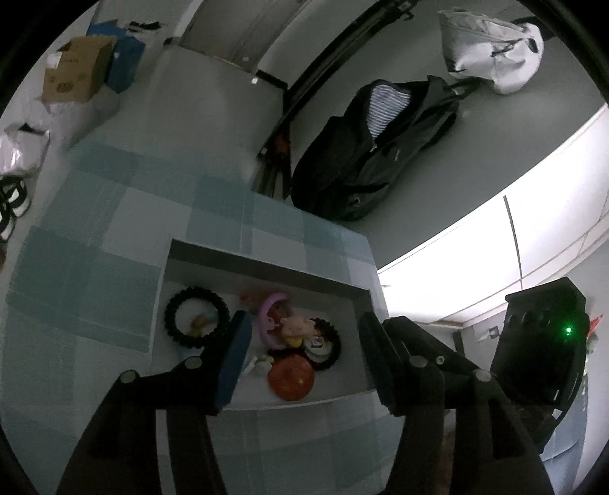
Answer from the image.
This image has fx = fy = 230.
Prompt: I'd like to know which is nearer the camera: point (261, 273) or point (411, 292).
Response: point (261, 273)

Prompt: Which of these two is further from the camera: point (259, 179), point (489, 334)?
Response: point (489, 334)

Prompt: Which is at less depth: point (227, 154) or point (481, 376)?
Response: point (481, 376)

